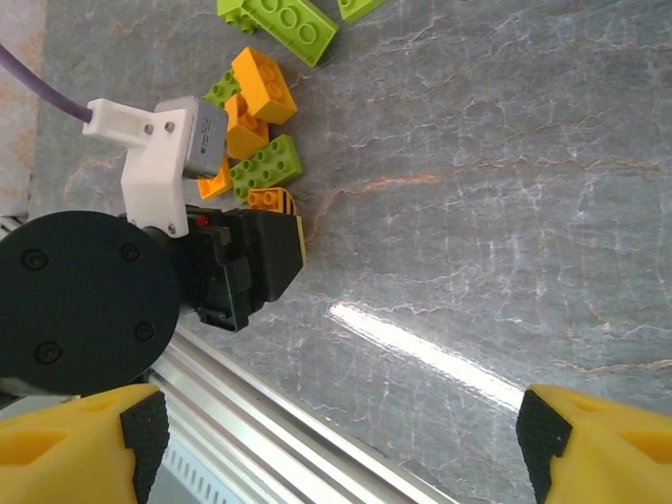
Looking at this photo, is the point at x=447, y=427 farther from the camera than the point at x=312, y=218?
=> Nope
Report the depth value at the point at x=71, y=305. [cm]
=> About 13.1cm.
Please tell me the depth of the point at x=445, y=170 as seen from the camera. [cm]
=> Close to 25.1cm.
Is the gap between the camera and the point at x=336, y=164 smaller than 10cm?
=> Nope
Do you think the point at x=36, y=310 or the point at x=516, y=138 is closer to the camera?
=> The point at x=36, y=310 is nearer the lens.
How far apart, point to point, are the point at x=516, y=138 and the point at x=445, y=170? [cm]
=> Just about 4.3cm.
dist the point at x=336, y=164 to the point at x=36, y=310? [cm]
=> About 20.8cm.
